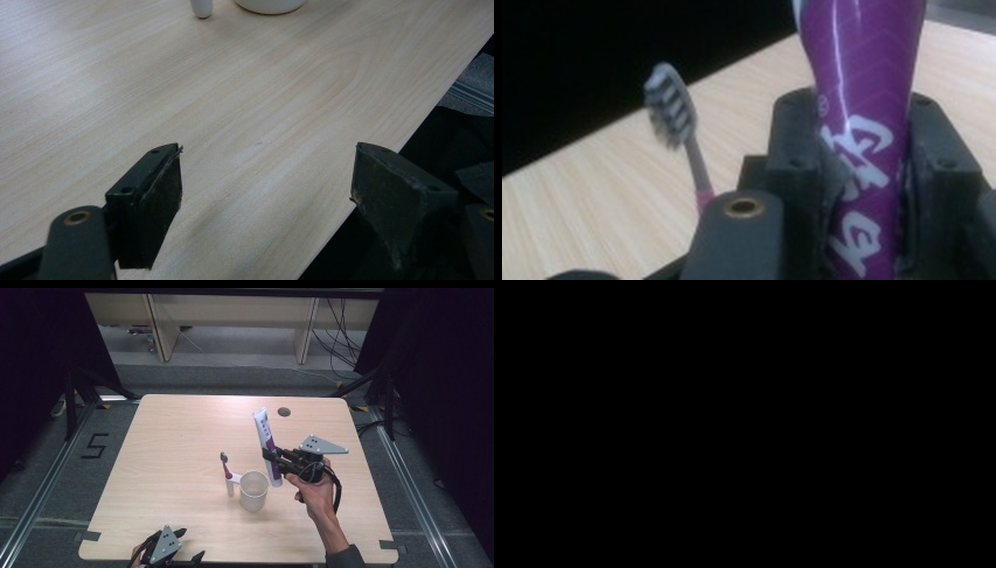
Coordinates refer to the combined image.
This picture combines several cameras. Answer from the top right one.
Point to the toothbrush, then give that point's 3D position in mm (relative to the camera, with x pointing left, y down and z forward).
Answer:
[679,130], at (25, -4, 187)

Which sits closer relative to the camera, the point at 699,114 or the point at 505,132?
the point at 699,114

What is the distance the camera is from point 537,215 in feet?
1.470

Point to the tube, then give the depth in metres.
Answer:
(859,51), 0.078 metres

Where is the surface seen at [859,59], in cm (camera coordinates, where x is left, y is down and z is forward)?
(-1.8, -1.3, 7.8)

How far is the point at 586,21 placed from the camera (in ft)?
1.883

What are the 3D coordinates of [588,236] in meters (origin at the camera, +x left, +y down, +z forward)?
(0.123, 0.074, 0.408)

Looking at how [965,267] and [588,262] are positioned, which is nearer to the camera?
[965,267]

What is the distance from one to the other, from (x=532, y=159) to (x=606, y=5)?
0.194m

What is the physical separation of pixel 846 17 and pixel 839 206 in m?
0.031

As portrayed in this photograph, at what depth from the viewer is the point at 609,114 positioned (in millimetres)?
613

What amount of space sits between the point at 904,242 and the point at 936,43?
49.3cm

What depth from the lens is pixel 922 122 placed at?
0.273ft

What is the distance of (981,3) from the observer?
196.8 centimetres

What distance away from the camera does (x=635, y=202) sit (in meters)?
0.427

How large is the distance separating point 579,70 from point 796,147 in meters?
0.553

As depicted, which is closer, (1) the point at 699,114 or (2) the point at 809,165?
(2) the point at 809,165

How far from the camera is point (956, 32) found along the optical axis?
1.737 ft

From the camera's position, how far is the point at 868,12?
0.077 metres
